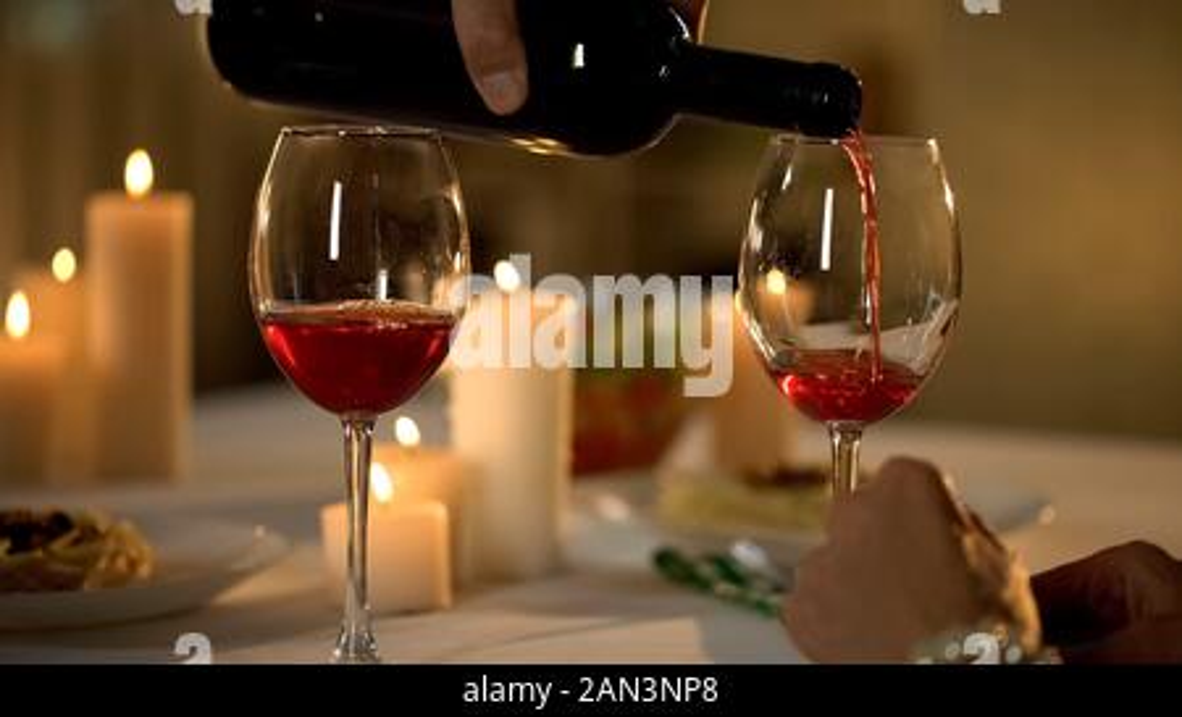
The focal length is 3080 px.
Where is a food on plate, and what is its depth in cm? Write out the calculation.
Position in the image: (747, 500)
Edge pixels: (657, 502), (831, 495)
Apparent span = sqrt((831 - 657)^2 + (502 - 495)^2) = 174 px
True span: about 9.2 cm
Distance = focal length * true span / apparent span = 3080 * 9.2 / 174 = 162.9 cm
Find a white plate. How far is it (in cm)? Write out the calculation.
Position in the image: (794, 547)
Edge pixels: (663, 537), (1046, 500)
Apparent span = sqrt((1046 - 663)^2 + (537 - 500)^2) = 385 px
True span: about 20.7 cm
Distance = focal length * true span / apparent span = 3080 * 20.7 / 385 = 165.6 cm
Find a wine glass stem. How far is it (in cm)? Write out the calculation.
Position in the image: (358, 547)
Edge pixels: (355, 663), (358, 421)
Apparent span = sqrt((358 - 355)^2 + (663 - 421)^2) = 242 px
True span: about 10.5 cm
Distance = focal length * true span / apparent span = 3080 * 10.5 / 242 = 133.6 cm
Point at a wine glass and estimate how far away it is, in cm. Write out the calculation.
Position in the image: (361, 295)
Edge pixels: (355, 663), (361, 127)
Apparent span = sqrt((361 - 355)^2 + (663 - 127)^2) = 536 px
True span: about 23.6 cm
Distance = focal length * true span / apparent span = 3080 * 23.6 / 536 = 135.6 cm
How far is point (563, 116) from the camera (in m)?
1.482
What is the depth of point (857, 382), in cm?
140.7
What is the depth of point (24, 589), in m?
1.414
